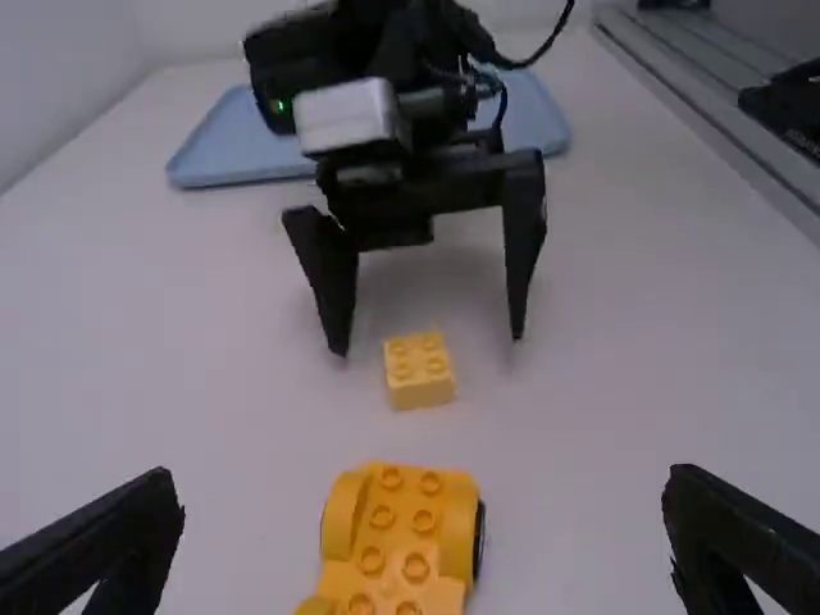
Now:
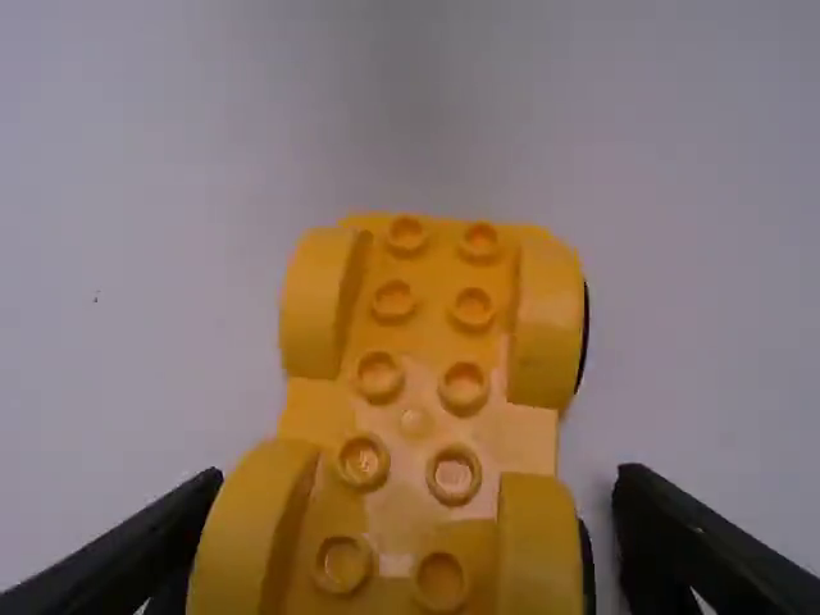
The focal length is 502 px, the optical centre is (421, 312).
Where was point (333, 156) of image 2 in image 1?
[352, 416]
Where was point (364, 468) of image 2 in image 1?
[365, 612]
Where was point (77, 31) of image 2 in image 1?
[197, 330]
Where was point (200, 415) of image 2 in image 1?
[270, 588]
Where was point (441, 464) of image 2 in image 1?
[401, 610]
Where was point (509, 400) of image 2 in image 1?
[439, 574]
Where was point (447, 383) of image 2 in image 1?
[407, 565]
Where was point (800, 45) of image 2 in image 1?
[638, 334]
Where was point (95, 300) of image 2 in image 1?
[207, 513]
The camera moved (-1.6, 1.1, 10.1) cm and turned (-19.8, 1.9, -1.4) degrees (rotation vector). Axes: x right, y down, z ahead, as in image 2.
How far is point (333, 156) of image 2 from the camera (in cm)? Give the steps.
Match in image 1: (352, 416)
Lens distortion: small
Without the rotation = (352, 416) rotated by (19.8, -1.9, 1.4) degrees = (335, 239)
Parallax in y = 239 - 156 = 83 px
Pixels from centre = 239 - 312 = -73 px
Depth = (focal length × move down - pixels from centre × move ahead) / parallax = (502 × 1.1 - (-73) × 10.1) / 83 = (552.2 - (-737.3)) / 83 = 1289.5 / 83 = 15.5 cm
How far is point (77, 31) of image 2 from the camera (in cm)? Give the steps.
Match in image 1: (197, 330)
Lens distortion: small
Without the rotation = (197, 330) rotated by (19.8, -1.9, 1.4) degrees = (166, 144)
Parallax in y = 144 - 31 = 113 px
Pixels from centre = 144 - 312 = -168 px
Depth = (focal length × move down - pixels from centre × move ahead) / parallax = (502 × 1.1 - (-168) × 10.1) / 113 = (552.2 - (-1696.8)) / 113 = 2249 / 113 = 19.9 cm
